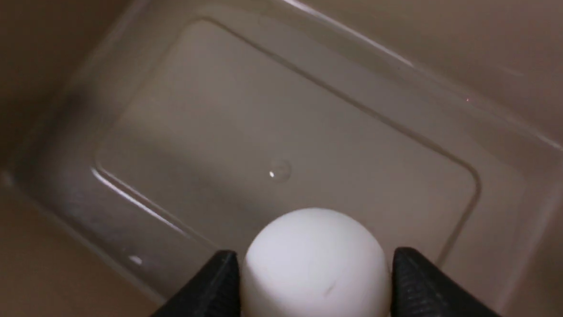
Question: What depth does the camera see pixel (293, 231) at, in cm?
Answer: Roughly 10.5 cm from the viewpoint.

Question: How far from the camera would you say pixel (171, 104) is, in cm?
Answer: Roughly 23.7 cm.

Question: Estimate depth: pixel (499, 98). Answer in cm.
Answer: Its depth is about 21.8 cm.

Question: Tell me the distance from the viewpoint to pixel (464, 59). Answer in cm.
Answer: Approximately 21.2 cm.

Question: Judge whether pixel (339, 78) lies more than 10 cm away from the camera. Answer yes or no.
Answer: Yes

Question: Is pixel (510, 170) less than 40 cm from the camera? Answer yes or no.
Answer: Yes

